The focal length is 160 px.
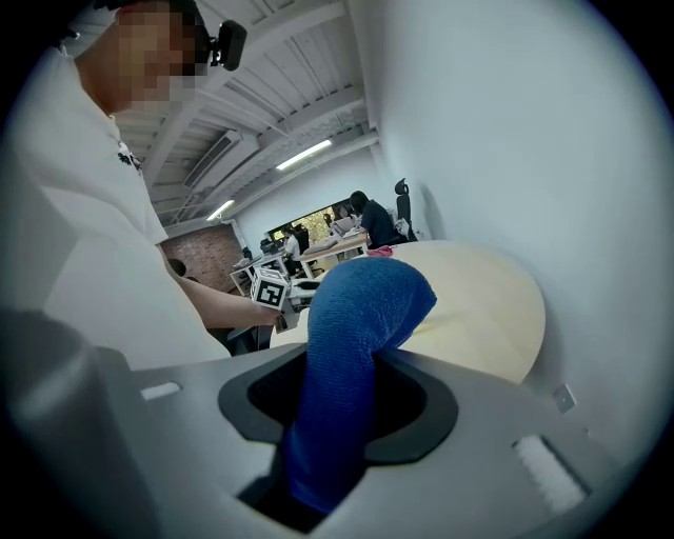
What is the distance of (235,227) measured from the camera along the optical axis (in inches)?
183.25

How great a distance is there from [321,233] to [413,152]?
338.3 centimetres

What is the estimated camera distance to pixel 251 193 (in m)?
3.98

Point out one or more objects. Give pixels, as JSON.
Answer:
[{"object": "cloth", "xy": [356, 326]}]

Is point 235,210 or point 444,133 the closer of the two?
point 444,133

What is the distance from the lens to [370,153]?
3364 mm

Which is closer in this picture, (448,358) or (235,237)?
(448,358)

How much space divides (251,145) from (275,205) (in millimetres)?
2375

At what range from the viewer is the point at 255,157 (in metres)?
2.42

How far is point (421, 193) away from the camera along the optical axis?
159.4 centimetres

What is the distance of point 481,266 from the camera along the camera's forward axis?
475mm

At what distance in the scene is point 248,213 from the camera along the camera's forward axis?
14.816 ft

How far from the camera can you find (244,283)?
4361 mm

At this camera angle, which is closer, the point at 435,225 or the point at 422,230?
the point at 435,225

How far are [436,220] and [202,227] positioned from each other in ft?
18.40

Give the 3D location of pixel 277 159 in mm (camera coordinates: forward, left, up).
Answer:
(3370, 1519, 2646)

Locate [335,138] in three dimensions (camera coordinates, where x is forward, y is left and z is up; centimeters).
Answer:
(327.6, 8.4, 312.3)

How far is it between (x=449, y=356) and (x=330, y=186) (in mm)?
4299
